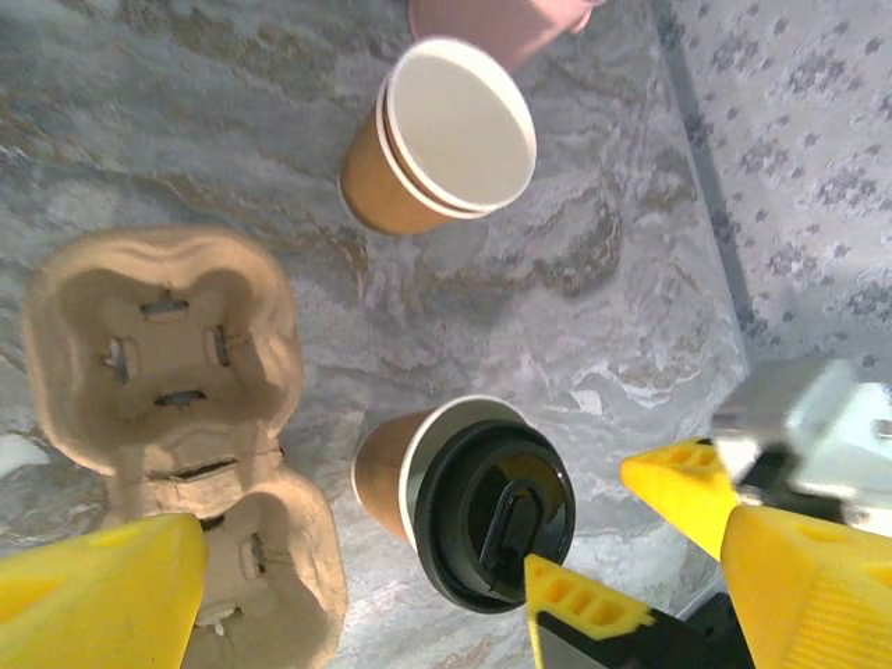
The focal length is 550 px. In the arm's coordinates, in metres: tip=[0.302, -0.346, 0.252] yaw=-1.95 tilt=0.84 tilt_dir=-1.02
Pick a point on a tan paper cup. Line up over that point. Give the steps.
Tan paper cup: pixel (460, 121)
Where the gripper would land: (238, 479)
Gap right in the image: about 0.087 m
Gap up in the image: about 0.177 m
Image right, in the arm's axes = (cos(yaw), sin(yaw)) = (cos(-1.95), sin(-1.95)) = (-0.370, -0.929)
Image up, in the arm's axes = (-sin(yaw), cos(yaw)) = (0.929, -0.370)
Move = gap right * image right + gap up * image up = 0.087 * (-0.370, -0.929) + 0.177 * (0.929, -0.370) = (0.132, -0.146) m
Target = tip + move = (0.302, -0.346) + (0.132, -0.146) = (0.434, -0.492) m
Length of the move = sqrt(0.132^2 + (-0.146)^2) = 0.197 m
Already lined up (within 0.02 m)? 0.197 >= 0.02, so no
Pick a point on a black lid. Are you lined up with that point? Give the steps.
Black lid: pixel (496, 502)
Where the gripper would land: (238, 479)
Gap right in the image: about 0.101 m
Gap up in the image: about -0.010 m
Image right, in the arm's axes = (cos(yaw), sin(yaw)) = (cos(-1.95), sin(-1.95)) = (-0.370, -0.929)
Image up, in the arm's axes = (-sin(yaw), cos(yaw)) = (0.929, -0.370)
Move = gap right * image right + gap up * image up = 0.101 * (-0.370, -0.929) + (-0.010) * (0.929, -0.370) = (-0.047, -0.090) m
Target = tip + move = (0.302, -0.346) + (-0.047, -0.090) = (0.255, -0.436) m
Length of the move = sqrt((-0.047)^2 + (-0.090)^2) = 0.102 m
Lined up (within 0.02 m)? 0.102 >= 0.02, so no
